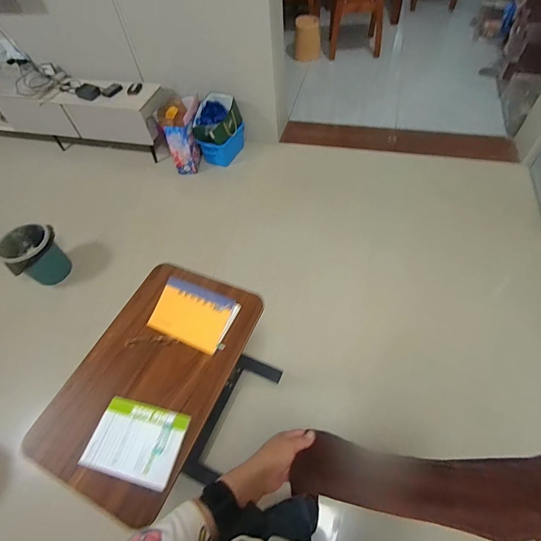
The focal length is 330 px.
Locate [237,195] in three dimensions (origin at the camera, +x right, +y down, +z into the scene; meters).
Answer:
(-0.218, -0.495, 2.204)

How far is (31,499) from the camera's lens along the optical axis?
49.15 inches

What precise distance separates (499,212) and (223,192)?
1.708m

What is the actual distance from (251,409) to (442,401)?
1132 millimetres

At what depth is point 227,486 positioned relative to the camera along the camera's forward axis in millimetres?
443

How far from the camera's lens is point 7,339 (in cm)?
173.8

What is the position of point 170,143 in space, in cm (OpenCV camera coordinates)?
(-57.9, -73.6, 191.8)

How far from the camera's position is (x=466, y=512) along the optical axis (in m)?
0.394

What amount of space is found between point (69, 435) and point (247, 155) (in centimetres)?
184.2

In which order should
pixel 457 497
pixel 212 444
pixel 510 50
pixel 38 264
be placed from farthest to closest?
pixel 510 50 → pixel 38 264 → pixel 212 444 → pixel 457 497

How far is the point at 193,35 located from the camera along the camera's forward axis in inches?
76.36

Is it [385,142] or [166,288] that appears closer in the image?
[166,288]

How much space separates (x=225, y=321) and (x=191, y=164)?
1.483m

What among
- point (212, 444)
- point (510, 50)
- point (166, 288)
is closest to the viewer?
point (166, 288)

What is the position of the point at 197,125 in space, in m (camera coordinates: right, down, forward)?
(-0.418, -0.829, 1.894)

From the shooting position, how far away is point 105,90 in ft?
6.242

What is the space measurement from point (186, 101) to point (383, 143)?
1.304 meters

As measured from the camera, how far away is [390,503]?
0.443 meters

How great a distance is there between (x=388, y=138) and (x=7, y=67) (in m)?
2.414

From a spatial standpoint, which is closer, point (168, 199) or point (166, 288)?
point (166, 288)

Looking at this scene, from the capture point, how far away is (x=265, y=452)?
47.5 cm

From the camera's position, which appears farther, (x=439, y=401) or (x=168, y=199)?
(x=168, y=199)

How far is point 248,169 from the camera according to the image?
2.163 metres
